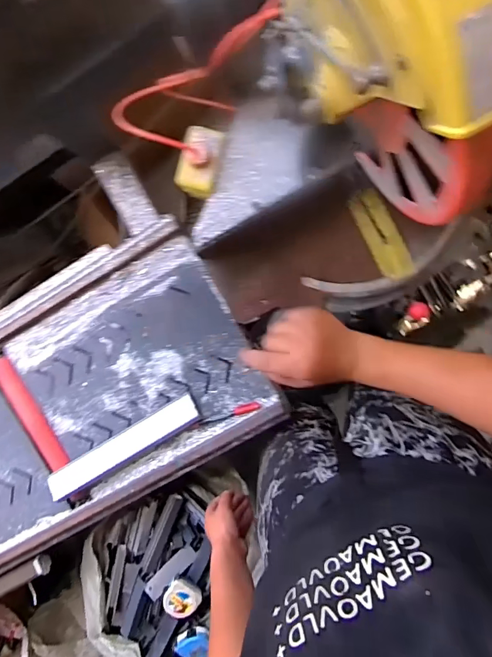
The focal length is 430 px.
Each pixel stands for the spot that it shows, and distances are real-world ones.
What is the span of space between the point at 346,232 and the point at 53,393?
1.977 feet

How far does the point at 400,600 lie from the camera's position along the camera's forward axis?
237 millimetres

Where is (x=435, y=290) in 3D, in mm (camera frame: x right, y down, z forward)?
(612, -122, 1388)

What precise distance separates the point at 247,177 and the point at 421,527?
1.953 feet

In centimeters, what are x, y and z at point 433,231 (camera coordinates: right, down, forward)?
(30.9, -15.9, 70.9)

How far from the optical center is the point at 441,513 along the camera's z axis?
11.65 inches

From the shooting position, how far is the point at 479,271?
1.397 m

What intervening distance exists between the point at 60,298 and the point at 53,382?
0.522 ft

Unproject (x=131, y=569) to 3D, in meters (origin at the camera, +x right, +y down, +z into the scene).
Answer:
(-0.241, 0.506, 0.904)

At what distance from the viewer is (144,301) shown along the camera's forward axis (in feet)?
2.505

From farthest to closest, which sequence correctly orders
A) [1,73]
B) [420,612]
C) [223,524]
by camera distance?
[223,524], [1,73], [420,612]

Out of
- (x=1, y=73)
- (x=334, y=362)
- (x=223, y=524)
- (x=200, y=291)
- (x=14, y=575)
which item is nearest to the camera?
(x=1, y=73)

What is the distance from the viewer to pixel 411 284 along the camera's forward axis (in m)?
0.735

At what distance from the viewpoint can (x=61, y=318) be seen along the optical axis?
0.784m

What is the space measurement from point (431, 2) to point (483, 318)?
1315mm

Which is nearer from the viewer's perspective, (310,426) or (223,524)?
(223,524)

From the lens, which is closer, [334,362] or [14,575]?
[334,362]

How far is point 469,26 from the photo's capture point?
10.30 inches

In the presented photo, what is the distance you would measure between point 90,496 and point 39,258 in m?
0.940

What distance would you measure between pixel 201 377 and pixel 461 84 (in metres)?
0.594

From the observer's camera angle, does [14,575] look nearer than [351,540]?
No

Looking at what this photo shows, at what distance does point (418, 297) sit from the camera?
1380 mm

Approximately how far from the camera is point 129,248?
74.8 cm
